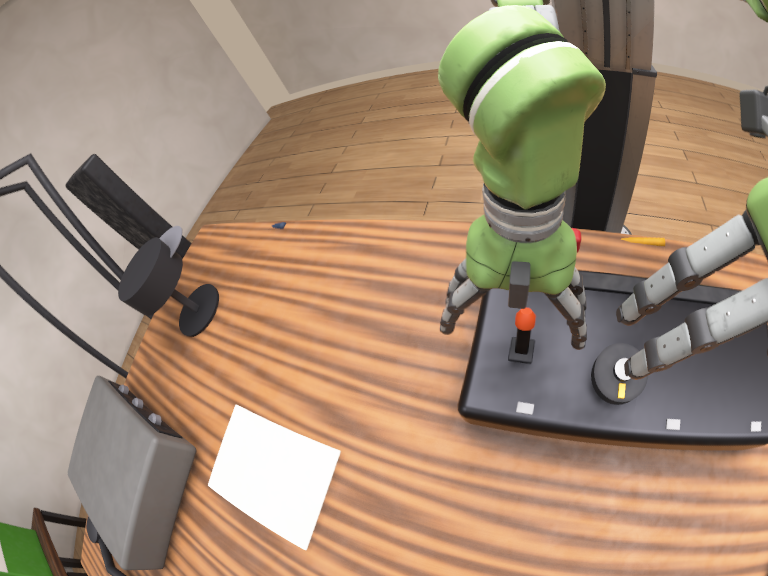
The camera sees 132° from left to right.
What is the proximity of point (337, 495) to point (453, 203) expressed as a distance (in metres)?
1.644

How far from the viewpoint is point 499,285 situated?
25.4 cm

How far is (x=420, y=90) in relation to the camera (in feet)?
8.809

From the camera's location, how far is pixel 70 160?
1648 millimetres

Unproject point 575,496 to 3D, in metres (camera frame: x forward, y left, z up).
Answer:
(0.391, -0.302, -0.329)

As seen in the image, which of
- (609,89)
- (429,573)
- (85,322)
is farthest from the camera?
(85,322)

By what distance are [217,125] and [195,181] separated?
67.4 centimetres

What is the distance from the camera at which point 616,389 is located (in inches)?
13.72

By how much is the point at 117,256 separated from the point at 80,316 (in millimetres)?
613

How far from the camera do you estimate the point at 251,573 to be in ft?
1.552

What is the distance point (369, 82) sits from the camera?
10.353 ft

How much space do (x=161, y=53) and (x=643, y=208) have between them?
4.011 m

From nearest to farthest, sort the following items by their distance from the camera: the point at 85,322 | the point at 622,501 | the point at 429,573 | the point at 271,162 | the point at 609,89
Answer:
the point at 622,501
the point at 429,573
the point at 609,89
the point at 85,322
the point at 271,162

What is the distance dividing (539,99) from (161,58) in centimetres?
362.1

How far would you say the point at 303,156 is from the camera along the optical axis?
2725 millimetres

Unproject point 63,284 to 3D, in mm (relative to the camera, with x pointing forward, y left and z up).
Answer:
(1756, 2527, 28)

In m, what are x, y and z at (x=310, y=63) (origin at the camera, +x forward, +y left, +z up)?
(3.354, 0.897, 2.740)

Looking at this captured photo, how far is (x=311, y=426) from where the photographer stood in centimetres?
61.3

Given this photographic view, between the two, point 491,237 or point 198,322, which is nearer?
point 491,237

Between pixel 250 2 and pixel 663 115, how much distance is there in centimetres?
427.2

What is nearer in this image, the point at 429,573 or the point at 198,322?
the point at 429,573

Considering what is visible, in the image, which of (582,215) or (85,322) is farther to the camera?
(85,322)

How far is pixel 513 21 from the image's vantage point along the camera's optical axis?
0.378ft
